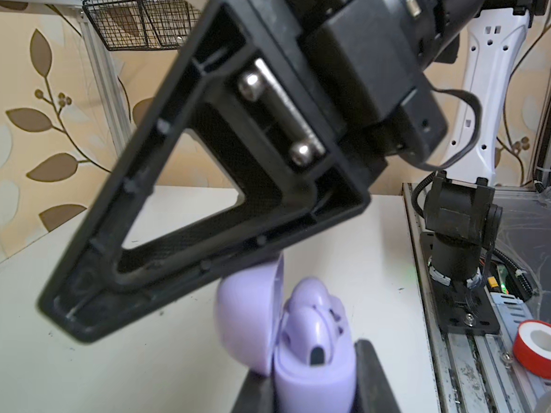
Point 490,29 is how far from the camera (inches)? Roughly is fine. Its depth is about 12 in.
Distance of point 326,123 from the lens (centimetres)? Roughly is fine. It's 8 cm away.
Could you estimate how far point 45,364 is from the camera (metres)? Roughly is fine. The camera is 0.42 m from point 45,364.
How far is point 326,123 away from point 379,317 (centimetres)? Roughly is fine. Looks like 38 cm.
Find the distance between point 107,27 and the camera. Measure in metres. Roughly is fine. The depth is 0.75 m.
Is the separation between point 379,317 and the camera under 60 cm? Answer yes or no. Yes
